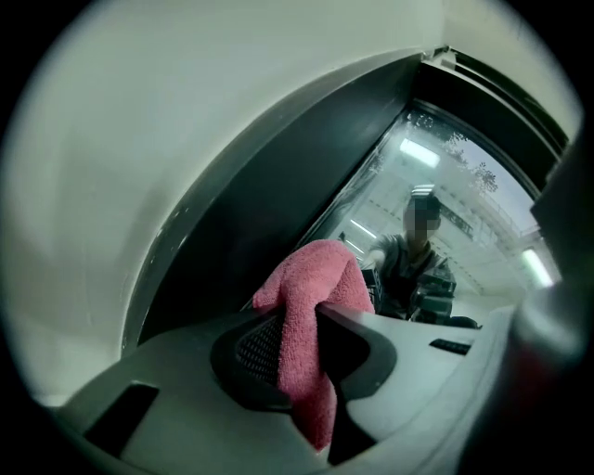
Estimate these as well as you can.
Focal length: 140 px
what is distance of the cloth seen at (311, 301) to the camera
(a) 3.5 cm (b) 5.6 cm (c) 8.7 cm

c

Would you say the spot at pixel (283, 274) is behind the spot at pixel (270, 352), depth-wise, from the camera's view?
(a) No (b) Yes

b

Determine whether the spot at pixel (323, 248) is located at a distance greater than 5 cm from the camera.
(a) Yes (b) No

a

